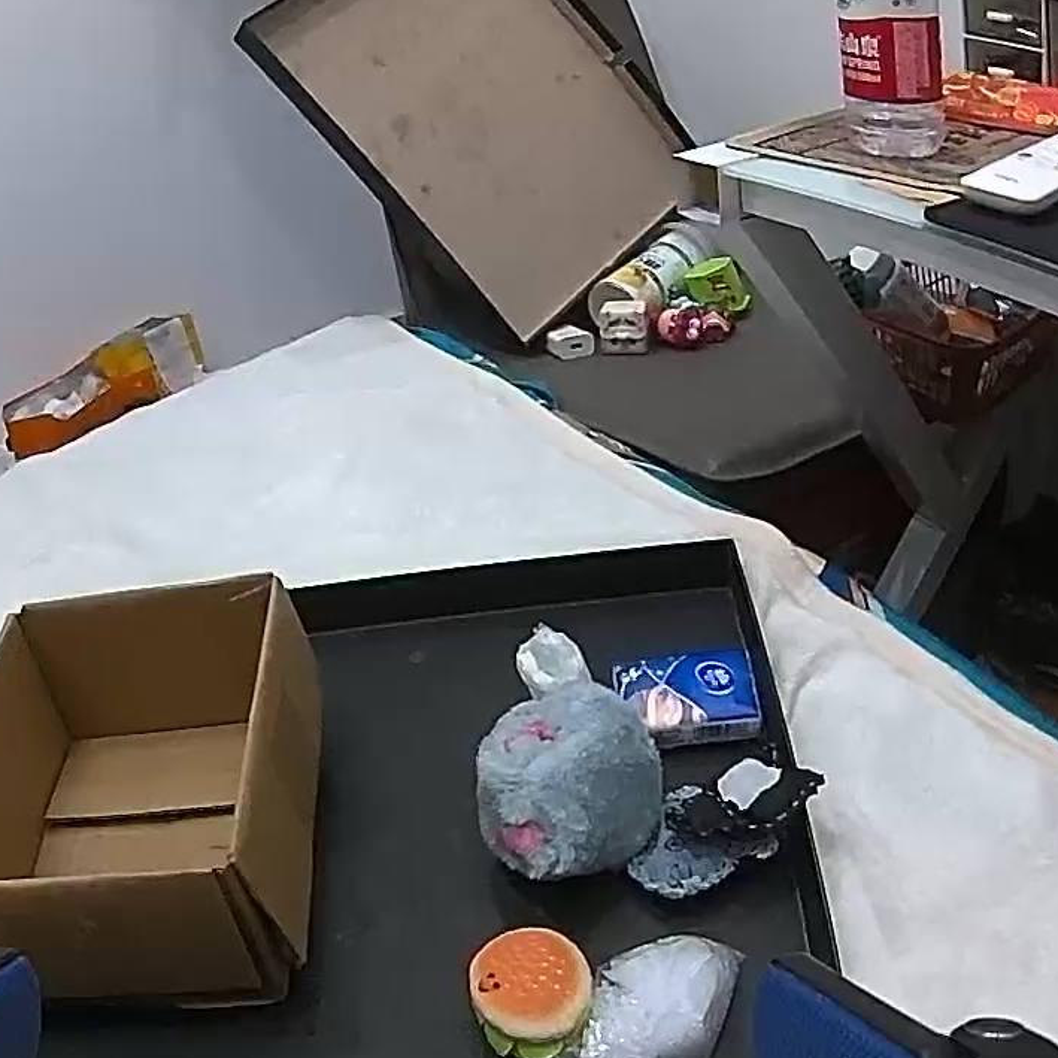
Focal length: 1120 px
(1) From a fixed spot the same distance from both, which of the grey plush toy or the brown cardboard box at pixel <117, 821> would need more zoom to fill the frame?
(A) the grey plush toy
(B) the brown cardboard box
Solution: (A) the grey plush toy
(2) Which would take less wrapping paper to cover completely, the brown cardboard box at pixel <117, 821> or the grey plush toy?
(A) the grey plush toy
(B) the brown cardboard box
Solution: (A) the grey plush toy
